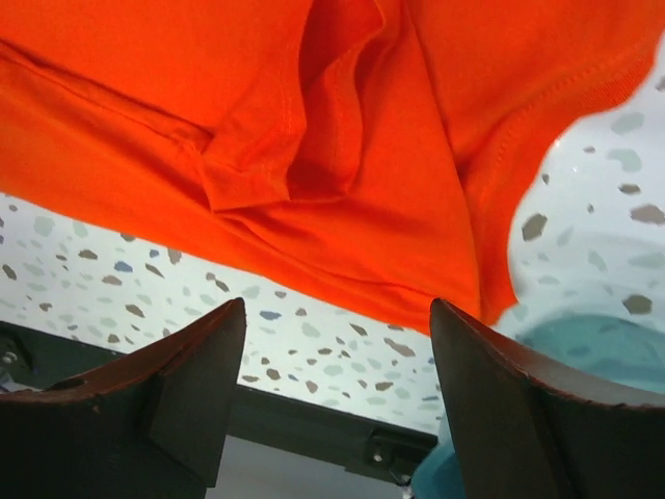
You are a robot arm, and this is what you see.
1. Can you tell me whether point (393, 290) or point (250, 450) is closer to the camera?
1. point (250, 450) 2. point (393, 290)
2
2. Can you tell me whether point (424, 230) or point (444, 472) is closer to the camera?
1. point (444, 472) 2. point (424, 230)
2
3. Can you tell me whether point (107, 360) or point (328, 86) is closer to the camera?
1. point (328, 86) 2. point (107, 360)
1
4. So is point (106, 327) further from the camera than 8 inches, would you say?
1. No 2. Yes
2
